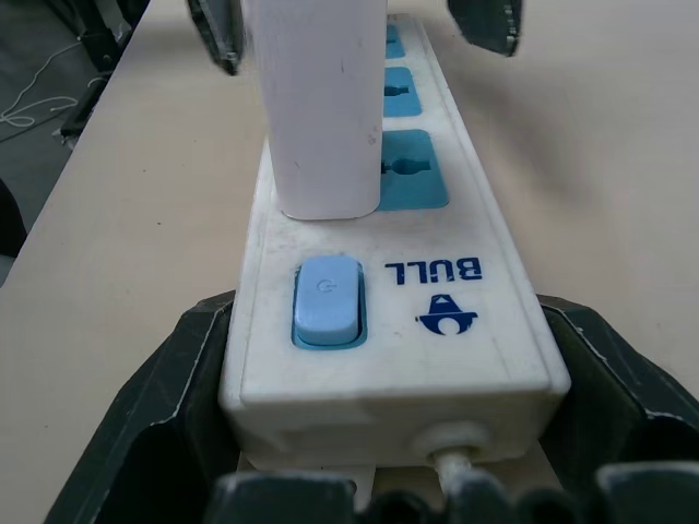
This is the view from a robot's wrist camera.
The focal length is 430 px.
**Question:** Could you check if the blue switch seen at <326, 296> is closer to the camera than 180 mm?
a) Yes b) No
**Answer:** a) Yes

**Question:** Judging from the image, how far is the spot at <331, 204> from the blue switch seen at <326, 296>?
a) 23 mm b) 11 mm c) 48 mm
**Answer:** a) 23 mm

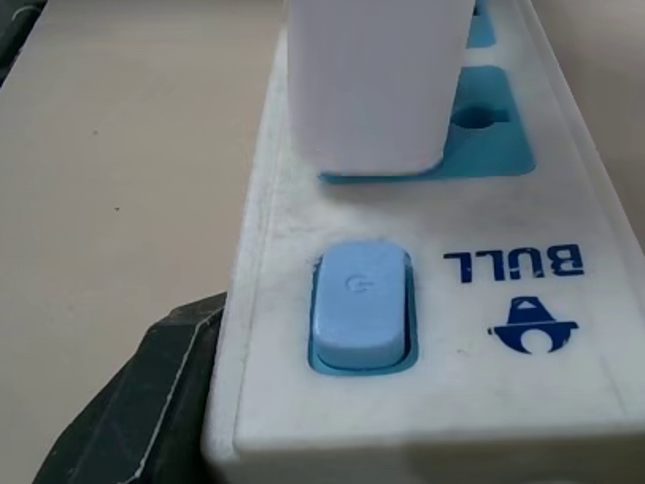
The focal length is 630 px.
**Question:** Could you check if the spot at <367, 248> is closer to the camera than 160 mm?
a) No b) Yes
**Answer:** b) Yes

**Question:** Judging from the image, how far is the power strip seen at <442, 235> from the spot at <367, 248>? In millimetres, please.
**Answer:** 11 mm

